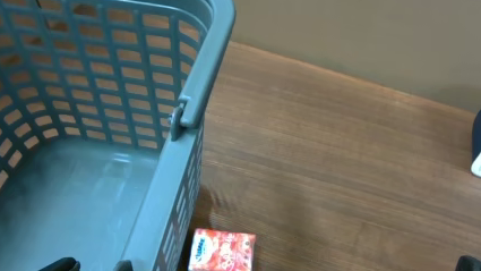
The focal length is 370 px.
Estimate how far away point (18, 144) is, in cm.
45.1
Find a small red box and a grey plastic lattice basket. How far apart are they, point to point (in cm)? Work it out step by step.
Small red box: at (221, 250), depth ≈ 42.9 cm
Grey plastic lattice basket: at (68, 42), depth ≈ 38.6 cm
Gap across the image ≈ 27.9 cm
Depth gap = 42.9 - 38.6 = 4.3 cm
Straight-line distance = sqrt(gap across the image^2 + depth gap^2) = sqrt(27.9^2 + 4.3^2) = 28.2 cm
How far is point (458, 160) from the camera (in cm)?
57.7
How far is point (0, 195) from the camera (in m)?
0.433
